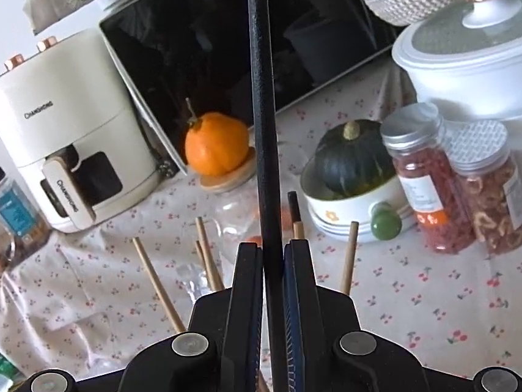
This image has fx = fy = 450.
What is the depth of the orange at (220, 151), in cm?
53.1
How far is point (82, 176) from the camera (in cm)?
67.4
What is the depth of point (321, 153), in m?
0.533
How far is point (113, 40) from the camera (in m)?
0.586
